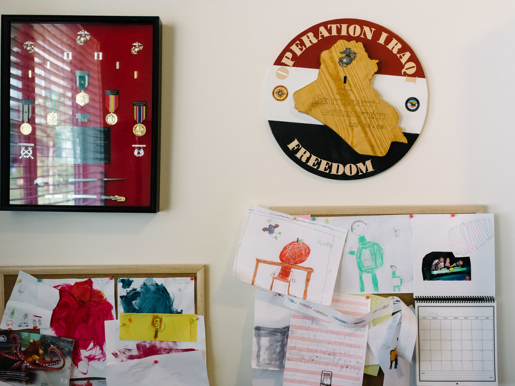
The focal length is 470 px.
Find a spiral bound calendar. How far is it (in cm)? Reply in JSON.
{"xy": [455, 299], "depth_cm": 129.0}
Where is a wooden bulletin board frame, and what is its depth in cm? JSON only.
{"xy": [93, 273], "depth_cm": 127.8}
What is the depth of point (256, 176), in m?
1.29
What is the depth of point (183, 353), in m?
1.27
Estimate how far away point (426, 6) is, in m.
1.28
